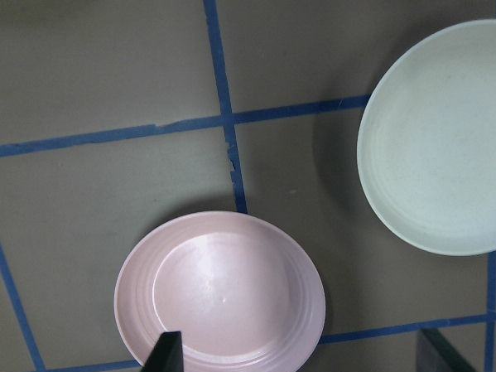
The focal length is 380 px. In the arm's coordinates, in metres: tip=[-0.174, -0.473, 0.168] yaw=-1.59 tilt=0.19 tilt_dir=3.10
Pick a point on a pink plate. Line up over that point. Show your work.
Pink plate: at (218, 277)
Spot straight below the gripper: (281, 200)
Offset right in the image ≈ -0.061 m
Offset up in the image ≈ -0.076 m
Image right, in the arm's axes = (cos(yaw), sin(yaw)) = (cos(-1.59), sin(-1.59)) = (-0.019, -1.000)
Image up, in the arm's axes = (-sin(yaw), cos(yaw)) = (1.000, -0.019)
Move = offset right × image right + offset up × image up = -0.061 × (-0.019, -1.000) + (-0.076) × (1.000, -0.019) = (-0.075, 0.062) m
Target = tip + move = (-0.174, -0.473) + (-0.075, 0.062) = (-0.249, -0.411) m
Distance to move = √((-0.075)² + 0.062²) = 0.097 m
Lined up already (within 0.02 m)? 0.097 ≥ 0.02, so no
